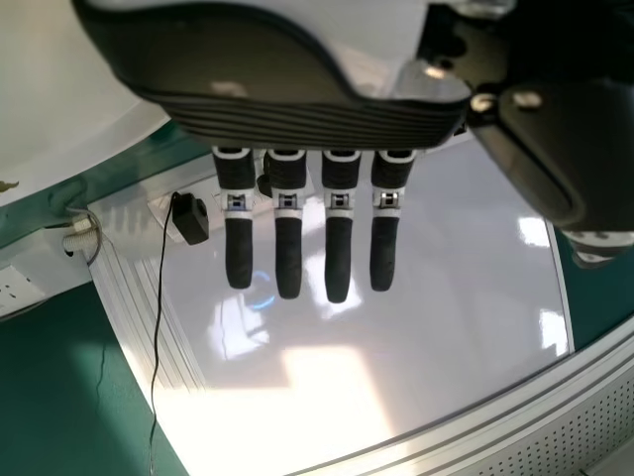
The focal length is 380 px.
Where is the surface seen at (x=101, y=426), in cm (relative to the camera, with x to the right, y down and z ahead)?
(-40.1, 36.0, 55.3)

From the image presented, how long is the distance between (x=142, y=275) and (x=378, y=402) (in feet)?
1.402

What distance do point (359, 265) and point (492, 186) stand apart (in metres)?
0.249

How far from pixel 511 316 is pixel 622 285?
0.298 metres

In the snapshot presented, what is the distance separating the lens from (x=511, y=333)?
1.986ft

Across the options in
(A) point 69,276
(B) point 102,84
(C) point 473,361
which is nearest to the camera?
(B) point 102,84

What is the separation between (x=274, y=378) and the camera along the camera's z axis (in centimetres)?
56.5

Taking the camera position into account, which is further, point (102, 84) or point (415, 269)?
point (415, 269)

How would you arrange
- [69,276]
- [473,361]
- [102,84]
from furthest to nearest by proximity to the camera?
[473,361]
[69,276]
[102,84]

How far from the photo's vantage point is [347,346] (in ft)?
1.876

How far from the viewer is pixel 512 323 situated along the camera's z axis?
0.604 m

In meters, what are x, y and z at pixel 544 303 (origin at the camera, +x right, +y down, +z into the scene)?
(0.392, 0.140, 0.609)

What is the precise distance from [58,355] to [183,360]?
237 mm

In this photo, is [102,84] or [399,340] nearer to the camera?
[102,84]

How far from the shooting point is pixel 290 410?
57.2 centimetres

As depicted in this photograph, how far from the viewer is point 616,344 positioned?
64.1 centimetres

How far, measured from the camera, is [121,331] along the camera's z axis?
0.541 m

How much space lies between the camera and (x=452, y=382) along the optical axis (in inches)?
23.58

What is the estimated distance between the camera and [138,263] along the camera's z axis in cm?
53.2

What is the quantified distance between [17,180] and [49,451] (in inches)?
25.76

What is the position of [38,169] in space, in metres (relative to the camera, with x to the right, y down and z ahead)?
(-0.207, -0.041, 0.226)

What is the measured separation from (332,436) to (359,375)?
4.90 inches
